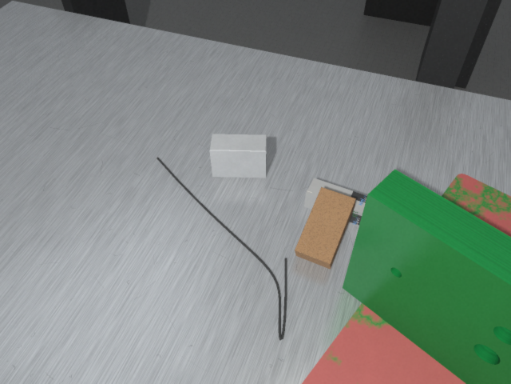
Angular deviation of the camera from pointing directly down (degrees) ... 41°
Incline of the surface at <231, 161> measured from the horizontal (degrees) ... 90°
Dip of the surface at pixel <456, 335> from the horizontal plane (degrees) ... 90°
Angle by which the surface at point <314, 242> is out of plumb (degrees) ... 70°
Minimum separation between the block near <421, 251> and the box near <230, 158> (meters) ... 0.19 meters
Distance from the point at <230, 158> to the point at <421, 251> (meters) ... 0.31 meters
